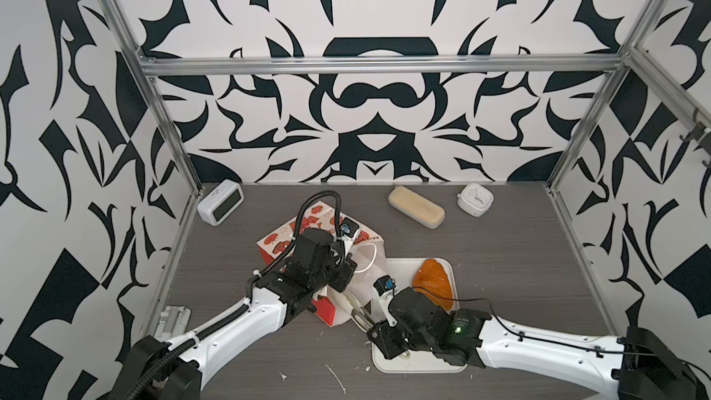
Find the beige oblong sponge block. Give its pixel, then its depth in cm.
(404, 200), 115.4 cm
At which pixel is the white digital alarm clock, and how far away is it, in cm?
(218, 205), 108.5 cm
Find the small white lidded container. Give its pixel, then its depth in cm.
(474, 199), 115.3 cm
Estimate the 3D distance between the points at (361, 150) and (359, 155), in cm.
1.9
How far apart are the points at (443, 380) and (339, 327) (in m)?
0.261
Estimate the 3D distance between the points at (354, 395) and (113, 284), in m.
0.605
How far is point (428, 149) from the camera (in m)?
1.181
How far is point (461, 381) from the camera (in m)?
0.841
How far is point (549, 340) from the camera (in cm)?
51.0
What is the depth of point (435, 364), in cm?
85.7
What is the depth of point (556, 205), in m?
1.236
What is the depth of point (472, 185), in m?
1.178
